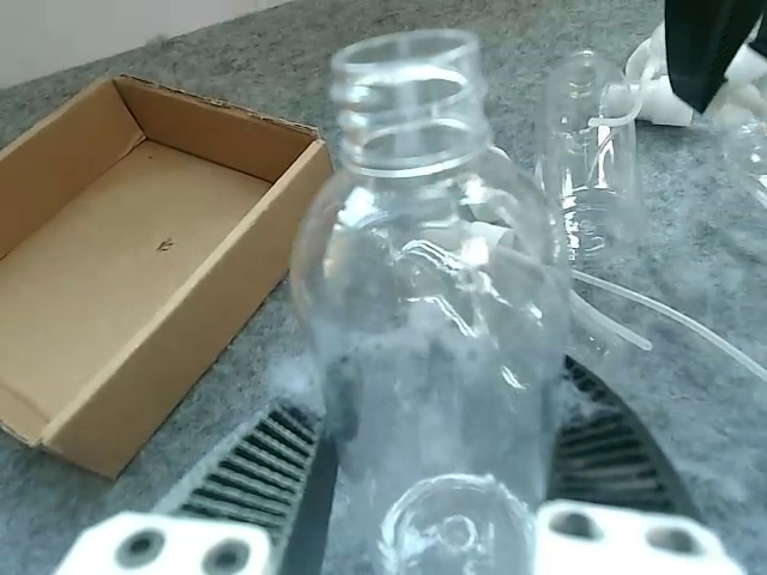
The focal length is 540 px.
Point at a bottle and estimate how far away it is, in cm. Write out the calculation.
Pixel: (587, 149)
Edge pixels: (538, 159), (636, 155)
Size in pixels = sqrt((636 - 538)**2 + (159 - 155)**2) = 98 px
Actual size ~ 4.5 cm
Depth = focal length * actual size / size in pixels = 540 * 4.5 / 98 = 24.8 cm
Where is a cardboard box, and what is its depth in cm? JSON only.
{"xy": [156, 200], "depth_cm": 29.3}
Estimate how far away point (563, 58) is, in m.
0.311
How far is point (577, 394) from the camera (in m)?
0.107
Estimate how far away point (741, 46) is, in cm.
15.5
